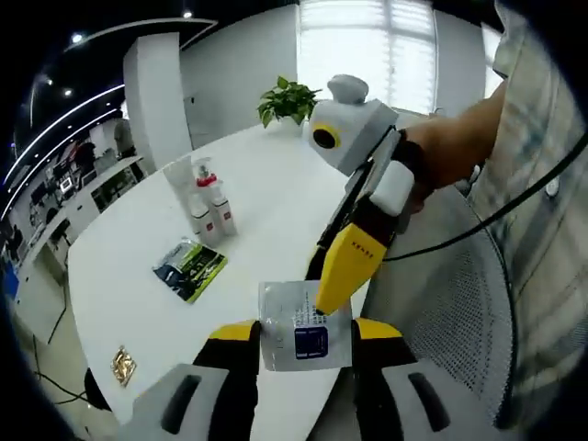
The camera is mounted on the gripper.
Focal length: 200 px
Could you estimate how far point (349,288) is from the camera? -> 4.2 in
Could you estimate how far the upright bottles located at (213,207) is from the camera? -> 13.5 in
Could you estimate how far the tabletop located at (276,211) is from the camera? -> 18.0 in
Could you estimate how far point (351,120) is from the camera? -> 5.2 in
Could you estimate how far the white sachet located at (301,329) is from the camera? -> 4.4 in
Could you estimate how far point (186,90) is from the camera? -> 90.0 in
